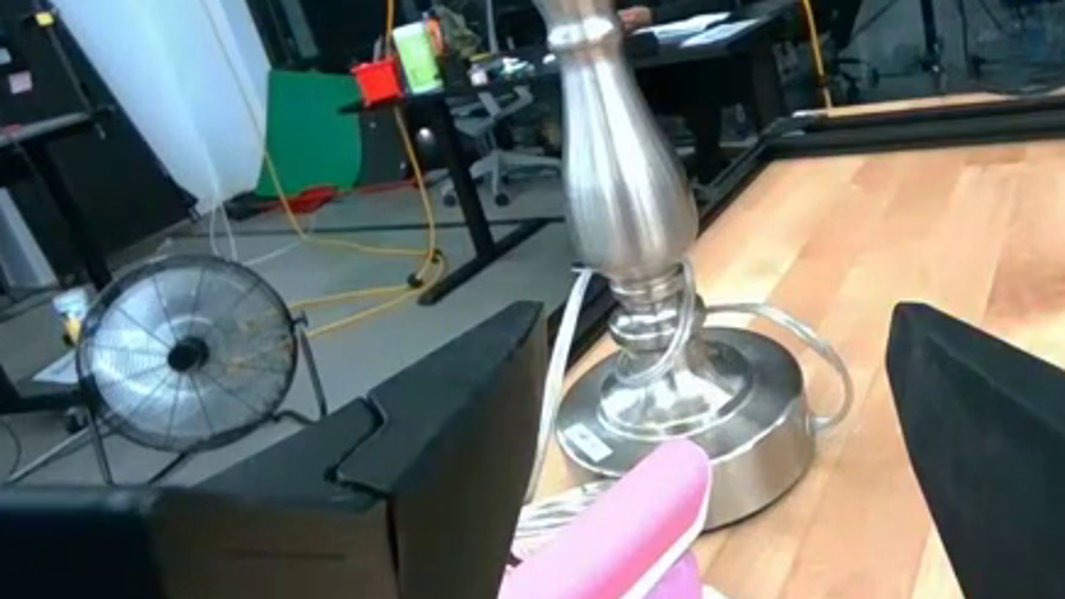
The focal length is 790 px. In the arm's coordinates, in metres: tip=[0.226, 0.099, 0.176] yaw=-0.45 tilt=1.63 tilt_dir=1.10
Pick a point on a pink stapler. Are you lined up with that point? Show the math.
Pink stapler: pixel (611, 578)
Spot straight below the gripper: below the picture
Gap right in the picture ~ -0.047 m
Gap up in the picture ~ 0.100 m
Picture right, in the arm's axes = (cos(yaw), sin(yaw)) = (cos(-0.45), sin(-0.45)) = (0.900, -0.435)
Picture up, in the arm's axes = (-sin(yaw), cos(yaw)) = (0.435, 0.900)
Move = gap right * picture right + gap up * picture up = -0.047 * (0.900, -0.435) + 0.100 * (0.435, 0.900) = (0.001, 0.110) m
Target = tip + move = (0.226, 0.099) + (0.001, 0.110) = (0.227, 0.209) m
Length of the move = sqrt(0.001**2 + 0.110**2) = 0.110 m
Lined up (within 0.02 m)? 0.110 >= 0.02, so no
